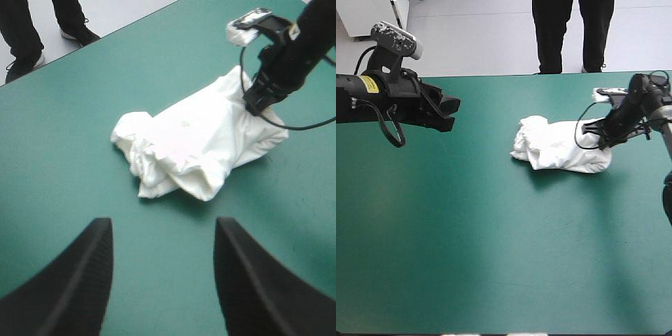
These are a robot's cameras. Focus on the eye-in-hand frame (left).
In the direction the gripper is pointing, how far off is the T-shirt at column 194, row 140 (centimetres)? 37.1 centimetres
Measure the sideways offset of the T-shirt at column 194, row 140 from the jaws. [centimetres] 4.7 centimetres right
